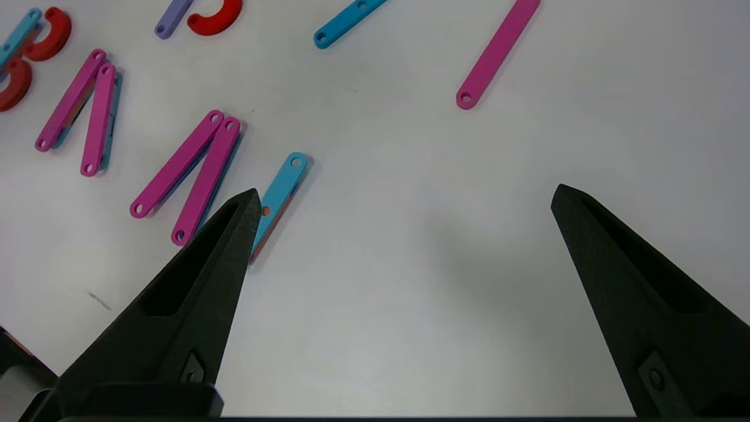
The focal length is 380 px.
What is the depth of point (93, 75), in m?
0.417
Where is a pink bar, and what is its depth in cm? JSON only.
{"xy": [186, 156], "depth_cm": 36.1}
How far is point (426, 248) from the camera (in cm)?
30.5
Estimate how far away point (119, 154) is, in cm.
39.4
